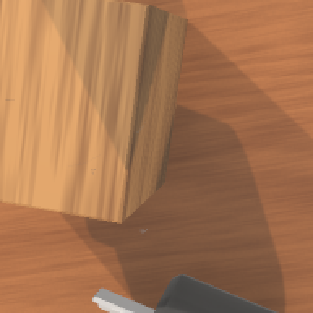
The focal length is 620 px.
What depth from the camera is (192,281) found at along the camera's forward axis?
18.0cm

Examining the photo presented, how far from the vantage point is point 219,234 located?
186 millimetres

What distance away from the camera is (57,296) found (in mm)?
201

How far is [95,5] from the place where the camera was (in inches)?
5.30

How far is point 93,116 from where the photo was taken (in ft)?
0.454

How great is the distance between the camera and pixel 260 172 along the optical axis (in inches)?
7.12

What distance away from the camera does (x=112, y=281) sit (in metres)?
0.196
